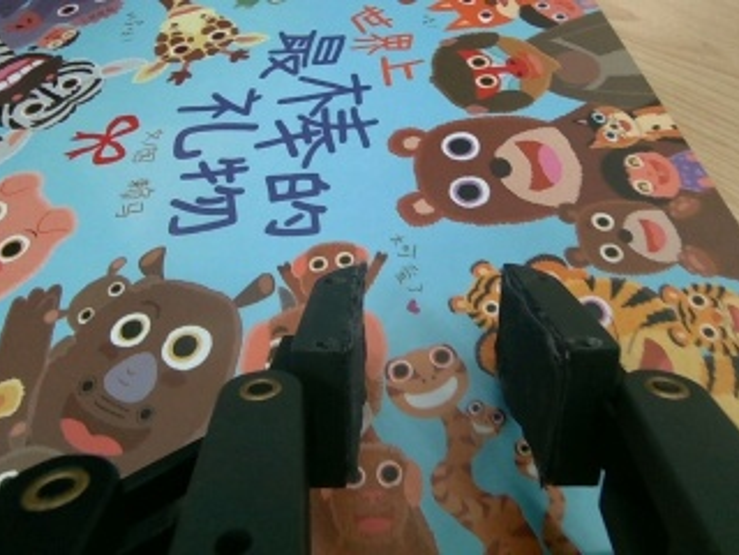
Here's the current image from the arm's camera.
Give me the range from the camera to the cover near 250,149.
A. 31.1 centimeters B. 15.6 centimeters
B. 15.6 centimeters
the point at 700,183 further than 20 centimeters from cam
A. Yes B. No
B. No
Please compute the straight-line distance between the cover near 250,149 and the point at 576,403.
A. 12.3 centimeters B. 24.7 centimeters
A. 12.3 centimeters
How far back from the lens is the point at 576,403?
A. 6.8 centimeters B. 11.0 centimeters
A. 6.8 centimeters
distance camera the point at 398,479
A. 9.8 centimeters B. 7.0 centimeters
A. 9.8 centimeters
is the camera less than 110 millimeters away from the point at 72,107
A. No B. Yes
A. No
